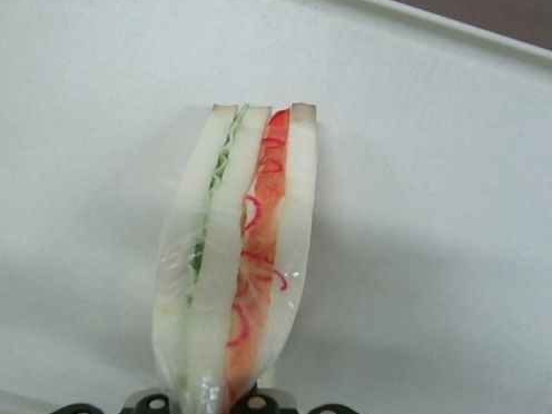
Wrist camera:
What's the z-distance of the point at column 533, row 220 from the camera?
22.7 centimeters

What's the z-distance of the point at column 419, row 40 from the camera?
21.0 centimeters

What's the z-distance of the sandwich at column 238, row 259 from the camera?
14.6 centimeters

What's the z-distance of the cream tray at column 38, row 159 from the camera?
21.2 centimeters

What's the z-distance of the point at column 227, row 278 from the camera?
14.2 centimeters

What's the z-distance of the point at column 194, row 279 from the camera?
14.2 centimeters

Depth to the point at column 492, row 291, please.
23.2 centimeters

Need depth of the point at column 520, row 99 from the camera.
21.7 centimeters

